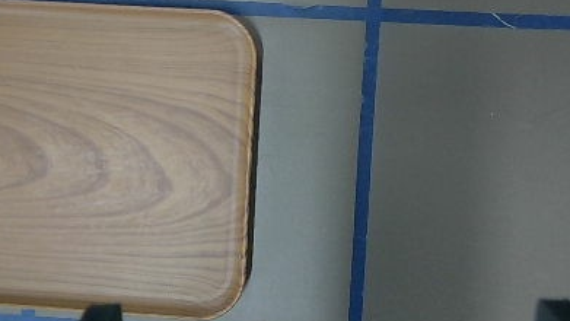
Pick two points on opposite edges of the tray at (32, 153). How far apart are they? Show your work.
Actual size ≈ 22.4 cm
Opposite edges: (30, 304), (47, 4)
Size in the image = sqrt((47 - 30)^2 + (304 - 4)^2) = 300 px
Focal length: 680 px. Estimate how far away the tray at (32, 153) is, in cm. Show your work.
Depth = focal length * actual size / size in the image = 680 * 22.4 / 300 = 50.8 cm
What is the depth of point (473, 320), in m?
0.496
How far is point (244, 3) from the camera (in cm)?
48.7
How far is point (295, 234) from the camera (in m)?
0.496
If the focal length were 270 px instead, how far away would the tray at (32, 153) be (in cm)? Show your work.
Depth = focal length * actual size / size in the image = 270 * 22.4 / 300 = 20.2 cm
